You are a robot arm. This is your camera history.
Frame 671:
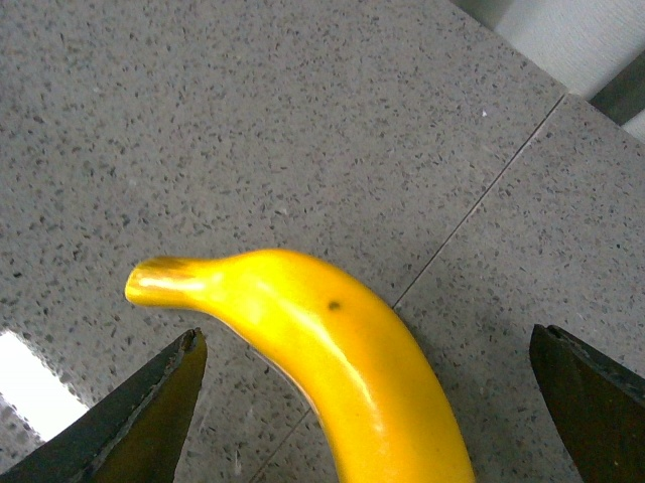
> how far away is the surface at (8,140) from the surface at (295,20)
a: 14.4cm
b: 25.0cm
a
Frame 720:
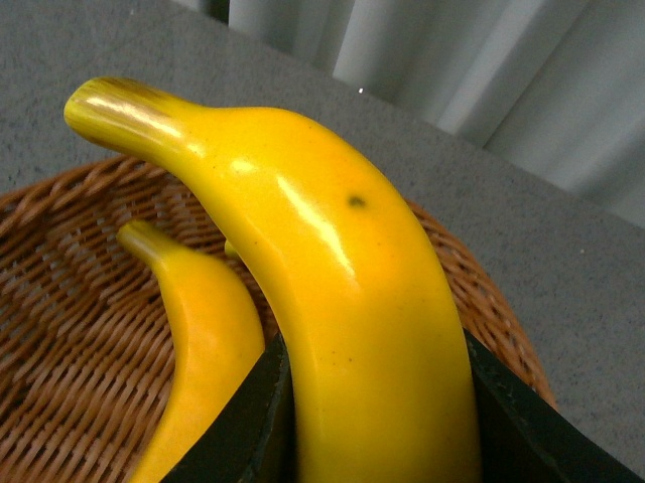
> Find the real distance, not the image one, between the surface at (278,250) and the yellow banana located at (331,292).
1.4cm.
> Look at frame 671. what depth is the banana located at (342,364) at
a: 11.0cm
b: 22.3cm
a
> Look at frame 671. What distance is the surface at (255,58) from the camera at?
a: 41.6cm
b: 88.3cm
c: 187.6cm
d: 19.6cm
d
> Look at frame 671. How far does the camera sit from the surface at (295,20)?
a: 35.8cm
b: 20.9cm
b
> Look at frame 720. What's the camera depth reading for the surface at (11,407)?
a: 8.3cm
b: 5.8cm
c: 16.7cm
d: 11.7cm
c
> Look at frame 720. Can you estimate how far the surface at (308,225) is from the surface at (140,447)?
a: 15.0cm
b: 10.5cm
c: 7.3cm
a
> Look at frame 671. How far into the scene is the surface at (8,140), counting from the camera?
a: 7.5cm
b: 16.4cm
b
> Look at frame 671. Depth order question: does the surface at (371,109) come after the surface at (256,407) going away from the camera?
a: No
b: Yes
b
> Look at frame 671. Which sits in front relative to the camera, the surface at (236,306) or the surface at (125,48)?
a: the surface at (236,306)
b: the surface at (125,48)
a
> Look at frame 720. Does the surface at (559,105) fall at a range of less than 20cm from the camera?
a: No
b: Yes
a
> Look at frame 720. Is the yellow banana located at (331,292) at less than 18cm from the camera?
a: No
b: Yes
b
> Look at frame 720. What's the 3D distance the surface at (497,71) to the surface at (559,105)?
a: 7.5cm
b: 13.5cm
a
